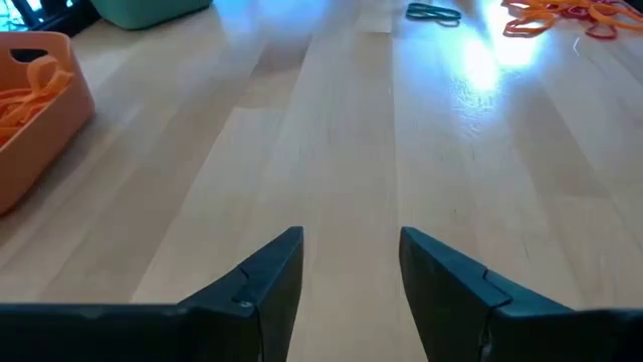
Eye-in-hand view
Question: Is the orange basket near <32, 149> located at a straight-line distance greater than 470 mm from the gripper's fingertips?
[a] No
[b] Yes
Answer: [a]

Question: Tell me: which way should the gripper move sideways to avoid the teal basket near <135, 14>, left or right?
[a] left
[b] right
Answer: [b]

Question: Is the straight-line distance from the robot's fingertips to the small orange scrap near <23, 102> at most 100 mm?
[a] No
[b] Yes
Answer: [a]

